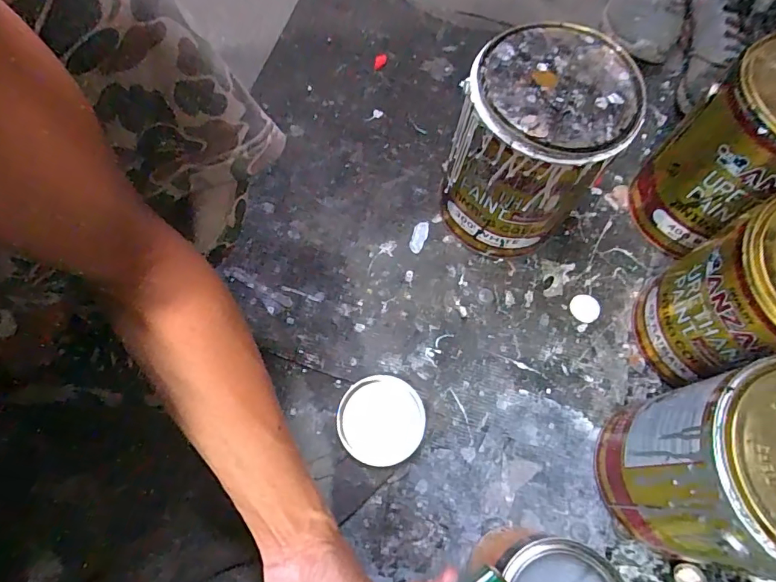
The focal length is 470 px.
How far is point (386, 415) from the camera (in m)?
0.495
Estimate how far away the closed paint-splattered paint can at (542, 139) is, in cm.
53.2
